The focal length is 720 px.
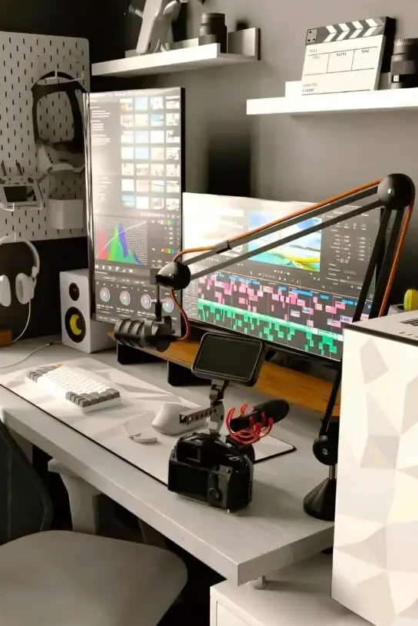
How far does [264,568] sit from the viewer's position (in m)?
1.12

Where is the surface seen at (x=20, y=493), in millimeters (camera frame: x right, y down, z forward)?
(-437, 419, 1649)

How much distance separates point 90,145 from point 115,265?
37 centimetres

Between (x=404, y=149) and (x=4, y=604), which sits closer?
(x=4, y=604)

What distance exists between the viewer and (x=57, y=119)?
2.44m

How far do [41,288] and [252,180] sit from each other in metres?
0.91

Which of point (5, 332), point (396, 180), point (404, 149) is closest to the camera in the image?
point (396, 180)

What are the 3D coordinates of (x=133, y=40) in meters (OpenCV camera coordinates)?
(-0.25, -0.89, 2.38)

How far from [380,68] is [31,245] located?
131 cm

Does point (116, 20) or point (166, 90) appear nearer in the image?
point (166, 90)

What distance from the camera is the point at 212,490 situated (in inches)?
49.2

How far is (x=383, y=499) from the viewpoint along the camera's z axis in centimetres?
102

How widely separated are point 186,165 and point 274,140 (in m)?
0.32

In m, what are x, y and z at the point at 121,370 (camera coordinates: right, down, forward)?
(-0.25, 0.17, 2.07)

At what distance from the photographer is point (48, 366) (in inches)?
80.0

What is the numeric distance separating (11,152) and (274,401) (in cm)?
146

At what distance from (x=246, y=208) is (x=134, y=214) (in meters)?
0.42

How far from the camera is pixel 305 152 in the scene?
1.89m

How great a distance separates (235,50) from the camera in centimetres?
200

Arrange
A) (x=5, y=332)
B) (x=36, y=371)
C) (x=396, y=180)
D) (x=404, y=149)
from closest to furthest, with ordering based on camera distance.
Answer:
(x=396, y=180) < (x=404, y=149) < (x=36, y=371) < (x=5, y=332)

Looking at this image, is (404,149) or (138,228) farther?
(138,228)

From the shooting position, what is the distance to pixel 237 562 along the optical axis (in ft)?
3.58

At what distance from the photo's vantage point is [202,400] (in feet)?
5.93
